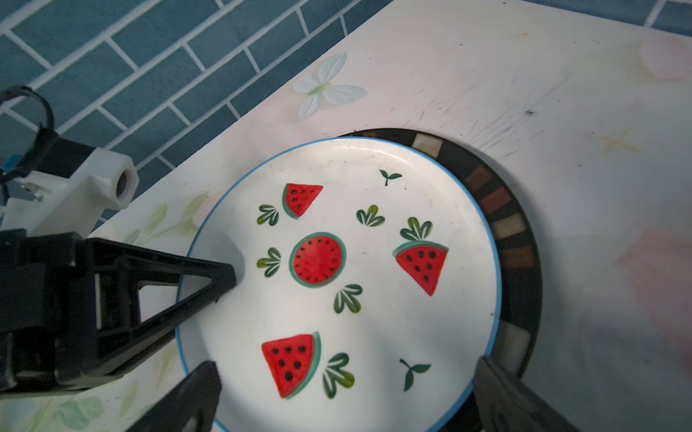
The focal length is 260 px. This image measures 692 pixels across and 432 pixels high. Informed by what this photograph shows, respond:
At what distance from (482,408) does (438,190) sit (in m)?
0.12

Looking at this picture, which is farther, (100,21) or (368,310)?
(100,21)

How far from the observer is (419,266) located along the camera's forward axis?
17.0 centimetres

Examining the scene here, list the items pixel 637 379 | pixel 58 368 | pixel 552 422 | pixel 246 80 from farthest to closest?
pixel 246 80 > pixel 637 379 > pixel 58 368 > pixel 552 422

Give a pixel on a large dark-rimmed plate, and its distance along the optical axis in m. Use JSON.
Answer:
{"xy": [519, 236], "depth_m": 0.160}

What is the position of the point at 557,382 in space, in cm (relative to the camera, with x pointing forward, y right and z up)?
(14.1, 11.5, -8.5)

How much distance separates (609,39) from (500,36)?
0.296ft

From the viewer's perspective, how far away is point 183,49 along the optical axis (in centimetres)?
33.3

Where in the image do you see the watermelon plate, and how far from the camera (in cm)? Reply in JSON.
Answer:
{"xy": [346, 261], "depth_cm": 18.6}

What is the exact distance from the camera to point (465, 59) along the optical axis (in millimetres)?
288

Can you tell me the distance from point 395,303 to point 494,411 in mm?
83

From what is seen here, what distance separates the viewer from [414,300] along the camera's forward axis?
16.0 cm

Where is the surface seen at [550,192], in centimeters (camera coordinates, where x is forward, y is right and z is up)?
(19.3, 14.9, 1.6)

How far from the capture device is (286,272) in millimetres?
190

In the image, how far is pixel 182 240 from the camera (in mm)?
285

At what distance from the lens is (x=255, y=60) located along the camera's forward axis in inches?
15.23

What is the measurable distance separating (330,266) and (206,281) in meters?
0.09

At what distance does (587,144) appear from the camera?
202 mm

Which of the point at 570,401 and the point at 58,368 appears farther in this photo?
the point at 570,401
